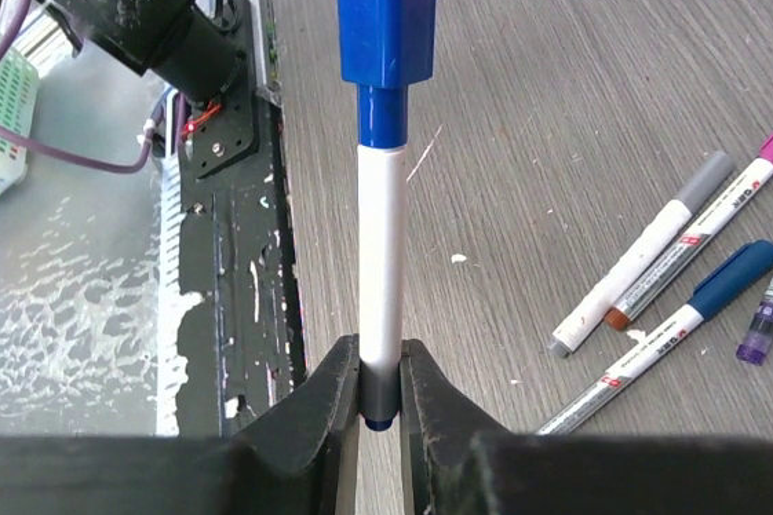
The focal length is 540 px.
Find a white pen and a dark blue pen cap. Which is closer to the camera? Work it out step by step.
White pen: pixel (586, 316), depth ≈ 25.8 cm
Dark blue pen cap: pixel (755, 258), depth ≈ 22.9 cm
Comparison: 22.9 < 25.8
Closer to the camera: dark blue pen cap
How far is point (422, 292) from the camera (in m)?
0.32
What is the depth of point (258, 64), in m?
0.47
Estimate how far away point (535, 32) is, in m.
0.34
